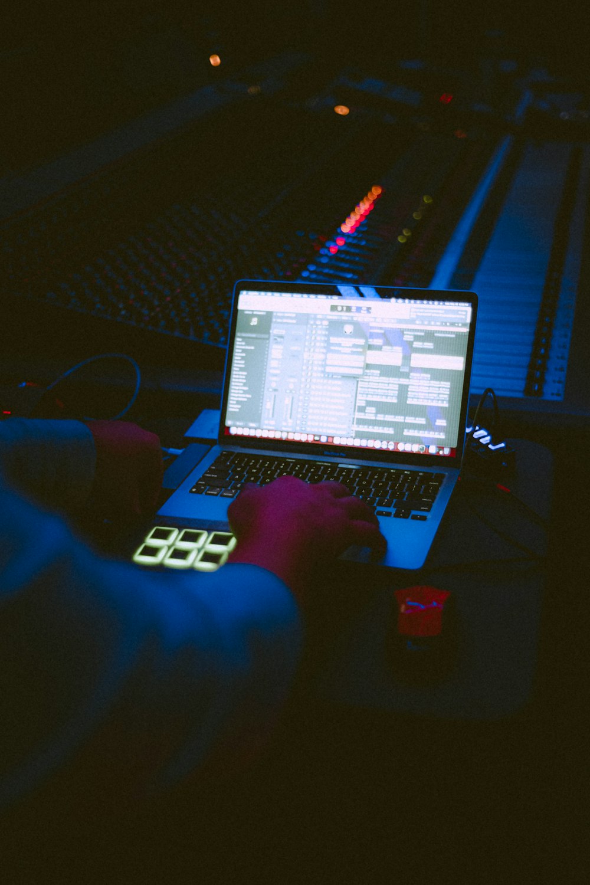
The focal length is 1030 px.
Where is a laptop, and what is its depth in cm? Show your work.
Location: (343, 405)
Endpoints: (160, 511), (471, 364)
Span in pixels = sqrt((471 - 160)^2 + (511 - 364)^2) = 344 px
True span: about 38.8 cm
Distance = focal length * true span / span in pixels = 1030 * 38.8 / 344 = 116.2 cm
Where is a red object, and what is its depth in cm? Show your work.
Location: (420, 610)
Endpoints: (407, 635), (432, 587)
Span in pixels = sqrt((432 - 407)^2 + (635 - 587)^2) = 54 px
True span: about 4.7 cm
Distance = focal length * true span / span in pixels = 1030 * 4.7 / 54 = 89.6 cm
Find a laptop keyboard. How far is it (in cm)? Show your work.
Location: (356, 479)
Endpoints: (208, 469), (438, 492)
Span in pixels = sqrt((438 - 208)^2 + (492 - 469)^2) = 231 px
True span: about 25.5 cm
Distance = focal length * true span / span in pixels = 1030 * 25.5 / 231 = 113.7 cm
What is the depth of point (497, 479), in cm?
114.2
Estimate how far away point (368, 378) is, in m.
1.16
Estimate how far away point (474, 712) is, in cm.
84.8
